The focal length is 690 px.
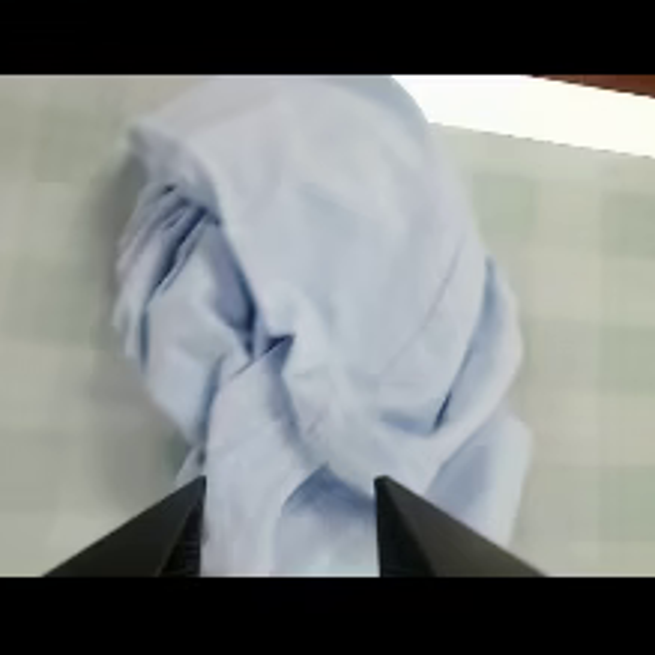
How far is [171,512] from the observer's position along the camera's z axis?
0.16m

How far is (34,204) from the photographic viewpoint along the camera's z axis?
13.65 inches

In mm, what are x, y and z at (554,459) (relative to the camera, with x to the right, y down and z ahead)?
(122, 71, 373)

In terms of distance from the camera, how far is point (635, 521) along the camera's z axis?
1.246 feet

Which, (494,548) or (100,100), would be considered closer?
(494,548)

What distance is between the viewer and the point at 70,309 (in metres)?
0.34

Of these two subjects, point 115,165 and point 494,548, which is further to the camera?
point 115,165

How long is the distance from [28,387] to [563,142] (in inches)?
13.03

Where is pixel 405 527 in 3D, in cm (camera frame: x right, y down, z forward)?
(1.9, 4.8, 16.2)

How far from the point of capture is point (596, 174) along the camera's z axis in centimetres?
42.4

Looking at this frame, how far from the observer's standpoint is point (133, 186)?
36.0 centimetres

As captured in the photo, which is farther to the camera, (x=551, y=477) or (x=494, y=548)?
(x=551, y=477)

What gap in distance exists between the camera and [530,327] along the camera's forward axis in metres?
0.39

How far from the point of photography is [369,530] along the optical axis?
1.084ft

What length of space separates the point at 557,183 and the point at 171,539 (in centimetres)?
34.4

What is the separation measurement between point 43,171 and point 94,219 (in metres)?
0.04

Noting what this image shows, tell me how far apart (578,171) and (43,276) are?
12.19 inches

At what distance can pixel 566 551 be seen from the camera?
362 mm

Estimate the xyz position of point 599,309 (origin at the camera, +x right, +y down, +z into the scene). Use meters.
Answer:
(0.155, -0.010, 0.405)

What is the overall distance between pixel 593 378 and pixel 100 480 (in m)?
0.27

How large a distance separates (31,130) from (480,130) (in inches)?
9.82
